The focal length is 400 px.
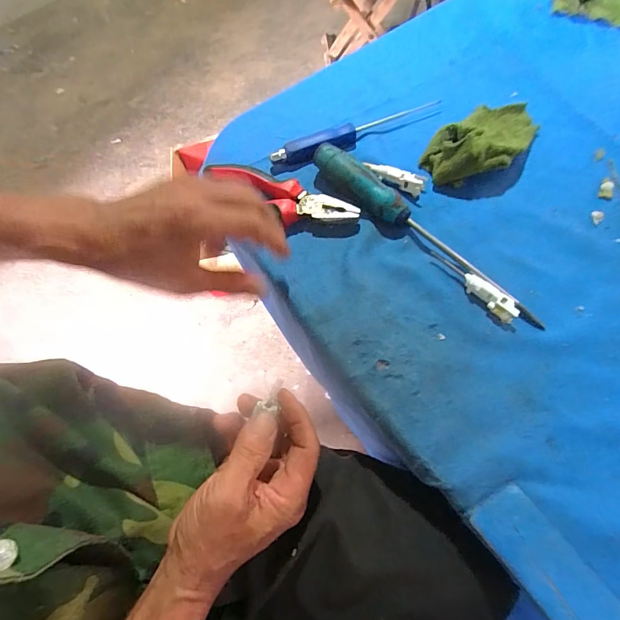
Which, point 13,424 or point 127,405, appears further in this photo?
point 127,405

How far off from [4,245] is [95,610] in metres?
0.258

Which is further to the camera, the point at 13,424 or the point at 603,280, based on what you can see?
the point at 603,280

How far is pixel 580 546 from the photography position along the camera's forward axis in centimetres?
26.2

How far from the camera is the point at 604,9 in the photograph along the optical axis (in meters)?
0.473

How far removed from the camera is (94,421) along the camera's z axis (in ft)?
1.118

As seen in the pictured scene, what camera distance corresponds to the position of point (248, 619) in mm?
305

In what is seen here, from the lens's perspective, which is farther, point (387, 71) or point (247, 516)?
point (387, 71)

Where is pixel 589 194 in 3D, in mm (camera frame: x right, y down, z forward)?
(263, -109, 375)

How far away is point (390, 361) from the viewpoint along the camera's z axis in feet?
1.050

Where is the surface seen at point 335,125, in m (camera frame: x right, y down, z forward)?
(0.027, -0.195, 0.423)

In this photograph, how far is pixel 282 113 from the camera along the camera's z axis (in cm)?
44.6

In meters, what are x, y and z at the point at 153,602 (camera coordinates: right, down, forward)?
(-0.101, 0.188, 0.256)

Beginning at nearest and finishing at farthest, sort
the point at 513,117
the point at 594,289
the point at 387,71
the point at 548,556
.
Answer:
the point at 548,556, the point at 594,289, the point at 513,117, the point at 387,71

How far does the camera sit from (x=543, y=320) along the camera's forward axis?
32.5 centimetres

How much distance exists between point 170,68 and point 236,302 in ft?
3.559

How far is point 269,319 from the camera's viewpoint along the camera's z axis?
1.035 meters

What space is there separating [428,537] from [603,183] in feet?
1.149

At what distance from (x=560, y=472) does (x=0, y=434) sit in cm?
41.1

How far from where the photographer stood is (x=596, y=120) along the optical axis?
415mm

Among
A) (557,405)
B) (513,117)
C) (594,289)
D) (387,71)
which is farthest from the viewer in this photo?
(387,71)

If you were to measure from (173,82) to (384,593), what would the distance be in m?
1.699

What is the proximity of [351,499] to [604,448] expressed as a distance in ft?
0.620
